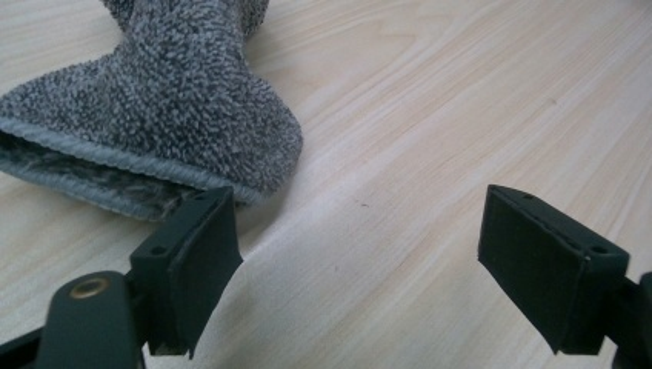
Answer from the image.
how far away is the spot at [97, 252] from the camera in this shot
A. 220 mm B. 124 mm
B. 124 mm
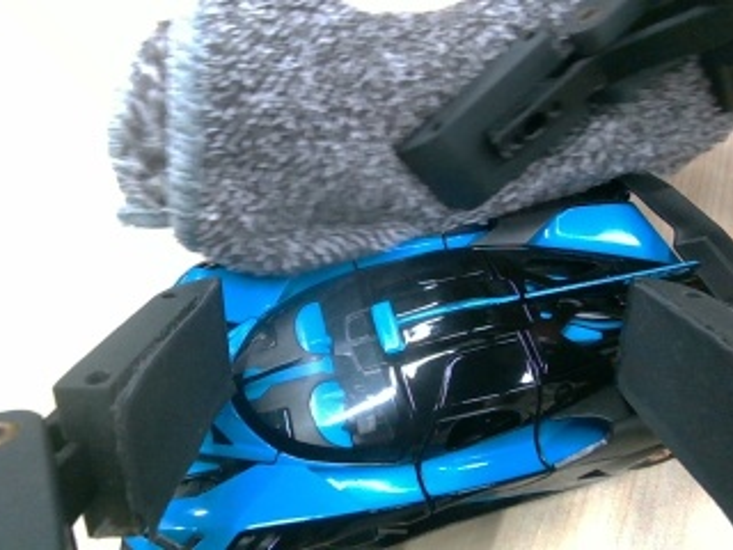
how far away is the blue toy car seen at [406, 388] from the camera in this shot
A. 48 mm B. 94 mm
B. 94 mm
